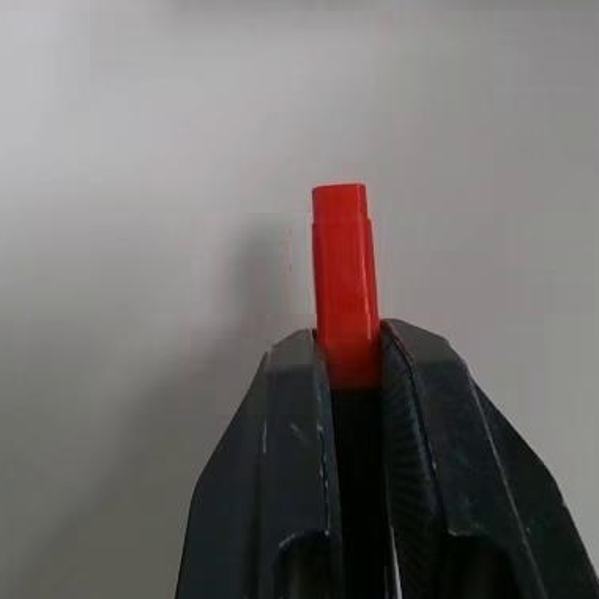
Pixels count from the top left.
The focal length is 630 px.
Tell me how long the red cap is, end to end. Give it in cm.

Roughly 3.0 centimeters at its longest.

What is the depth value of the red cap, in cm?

It's 9.2 centimeters away.

